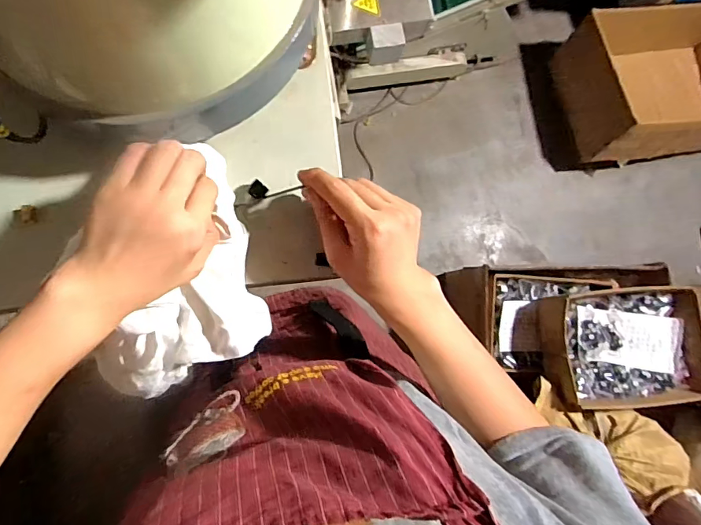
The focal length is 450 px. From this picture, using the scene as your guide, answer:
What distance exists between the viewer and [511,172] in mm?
1476

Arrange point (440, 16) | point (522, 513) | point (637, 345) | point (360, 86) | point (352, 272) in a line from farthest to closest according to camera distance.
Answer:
point (360, 86), point (440, 16), point (637, 345), point (352, 272), point (522, 513)

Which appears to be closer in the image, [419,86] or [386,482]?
[386,482]

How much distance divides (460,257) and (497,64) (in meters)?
0.620

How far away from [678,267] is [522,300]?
31.58 inches

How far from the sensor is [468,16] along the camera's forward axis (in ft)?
4.024

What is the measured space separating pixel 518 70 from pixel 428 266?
0.701 metres

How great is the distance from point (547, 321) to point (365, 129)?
0.763m

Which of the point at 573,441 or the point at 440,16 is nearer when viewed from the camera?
the point at 573,441

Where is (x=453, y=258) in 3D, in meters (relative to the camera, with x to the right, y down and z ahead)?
(0.325, -0.011, 1.452)

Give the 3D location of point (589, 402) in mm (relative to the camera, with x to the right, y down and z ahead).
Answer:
(548, 322, 1073)

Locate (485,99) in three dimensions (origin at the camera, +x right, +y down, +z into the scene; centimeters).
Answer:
(42.4, -51.9, 145.5)

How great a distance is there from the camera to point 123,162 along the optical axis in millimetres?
301

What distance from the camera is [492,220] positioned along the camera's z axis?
56.55 inches

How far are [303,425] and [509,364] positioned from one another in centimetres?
90.7

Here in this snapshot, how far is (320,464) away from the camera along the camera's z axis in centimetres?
28.9

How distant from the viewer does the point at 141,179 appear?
0.970ft

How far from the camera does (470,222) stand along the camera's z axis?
1.431 metres

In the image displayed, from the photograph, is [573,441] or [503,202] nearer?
[573,441]

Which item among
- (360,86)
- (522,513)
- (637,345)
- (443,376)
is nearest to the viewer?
(522,513)

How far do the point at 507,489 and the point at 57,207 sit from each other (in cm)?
42.5

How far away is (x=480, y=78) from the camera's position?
144.9 cm

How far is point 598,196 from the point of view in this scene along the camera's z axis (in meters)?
1.492
